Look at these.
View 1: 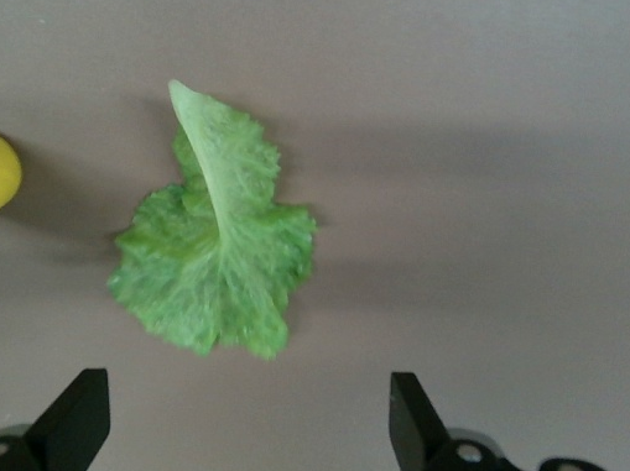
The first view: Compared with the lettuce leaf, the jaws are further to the right in the image.
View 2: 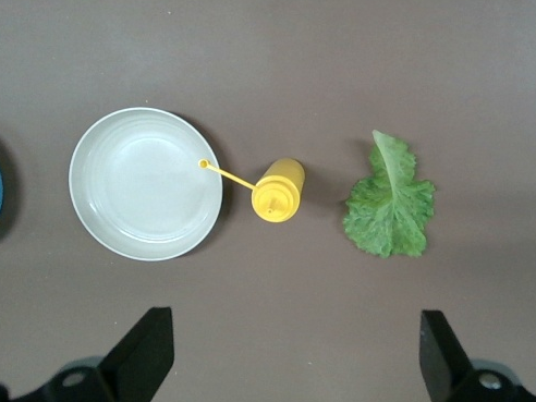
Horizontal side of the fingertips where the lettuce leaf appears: right
